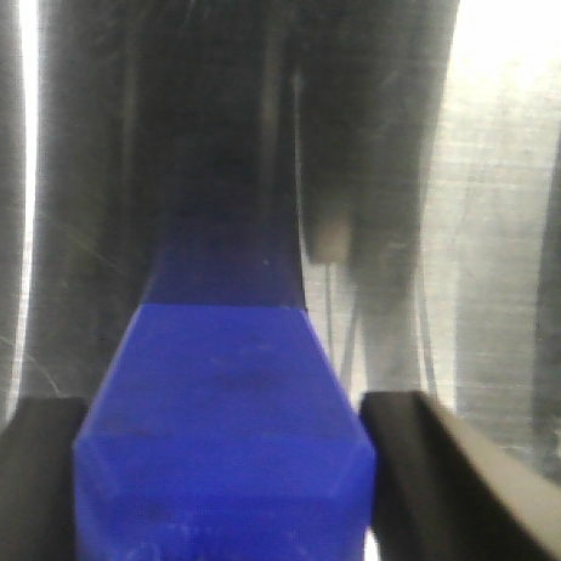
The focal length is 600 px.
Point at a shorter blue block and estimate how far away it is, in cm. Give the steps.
Pixel: (225, 454)
Edge pixels: (77, 443), (369, 443)
Apparent size = 369 - 77 = 292 px
Real size ≈ 4.5 cm
Distance = focal length × real size / apparent size = 600 × 4.5 / 292 = 9.2 cm
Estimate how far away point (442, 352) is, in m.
0.160
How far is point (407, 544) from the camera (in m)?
0.097
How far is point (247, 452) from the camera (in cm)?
9.1
